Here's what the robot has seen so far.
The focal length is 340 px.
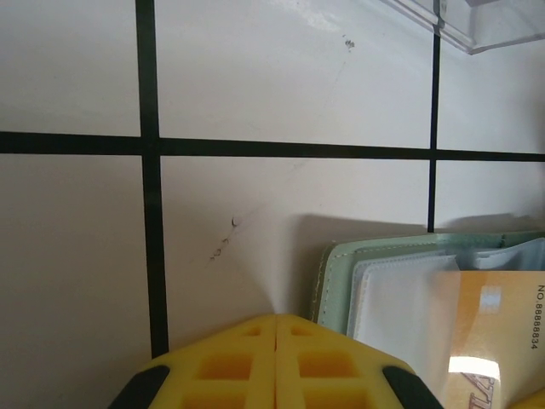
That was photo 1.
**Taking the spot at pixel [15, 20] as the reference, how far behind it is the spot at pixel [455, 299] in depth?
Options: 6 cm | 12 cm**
6 cm

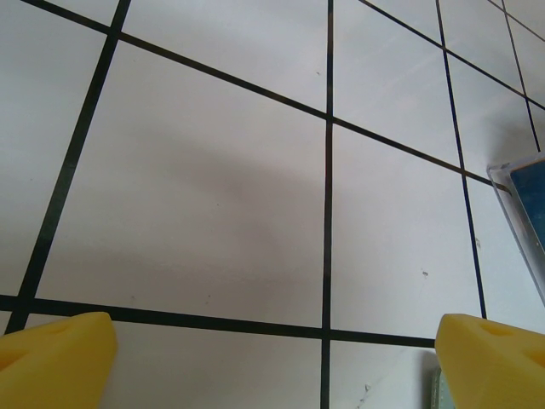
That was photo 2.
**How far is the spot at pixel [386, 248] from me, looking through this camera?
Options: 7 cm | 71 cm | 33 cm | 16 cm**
16 cm

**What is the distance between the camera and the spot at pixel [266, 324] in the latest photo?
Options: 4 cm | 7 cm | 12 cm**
12 cm

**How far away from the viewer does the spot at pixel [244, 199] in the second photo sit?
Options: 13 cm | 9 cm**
13 cm

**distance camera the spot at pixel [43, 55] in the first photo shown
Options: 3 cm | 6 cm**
6 cm

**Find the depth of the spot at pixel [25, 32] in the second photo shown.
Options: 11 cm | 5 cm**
11 cm

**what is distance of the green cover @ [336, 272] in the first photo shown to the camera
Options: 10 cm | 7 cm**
10 cm

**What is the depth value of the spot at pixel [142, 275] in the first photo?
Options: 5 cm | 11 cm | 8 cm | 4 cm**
8 cm

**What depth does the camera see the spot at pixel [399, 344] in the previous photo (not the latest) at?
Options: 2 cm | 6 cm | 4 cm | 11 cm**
11 cm

